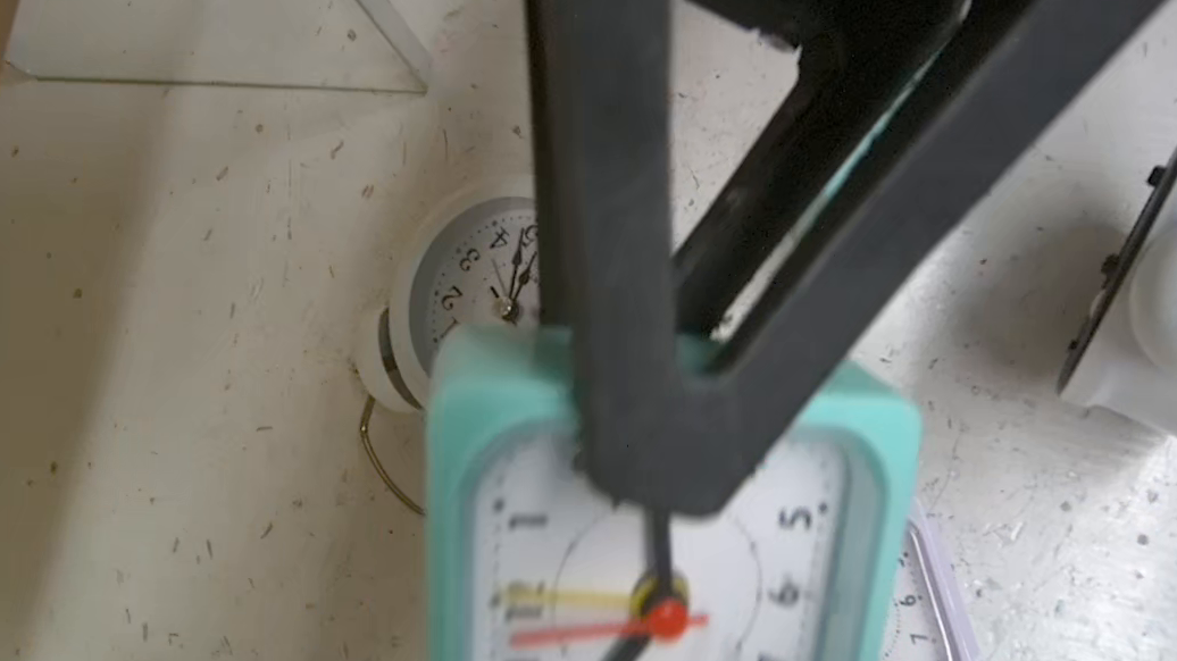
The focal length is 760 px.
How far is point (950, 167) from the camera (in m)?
0.068
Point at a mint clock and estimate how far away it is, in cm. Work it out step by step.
Pixel: (653, 653)
Opposite edges: (430, 581), (888, 621)
Apparent size = √((888 − 430)² + (621 − 581)²) = 460 px
Real size ≈ 5.7 cm
Depth = focal length × real size ÷ apparent size = 760 × 5.7 ÷ 460 = 9.4 cm
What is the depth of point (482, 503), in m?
0.086
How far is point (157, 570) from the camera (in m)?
0.298
